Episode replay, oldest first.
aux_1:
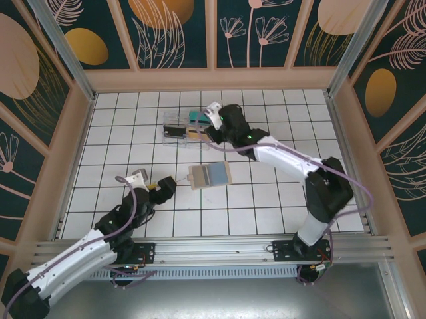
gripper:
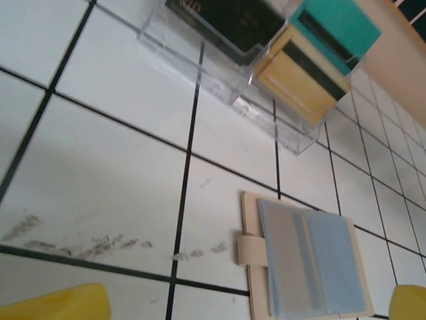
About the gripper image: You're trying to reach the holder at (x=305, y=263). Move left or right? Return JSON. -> {"estimate": "right"}
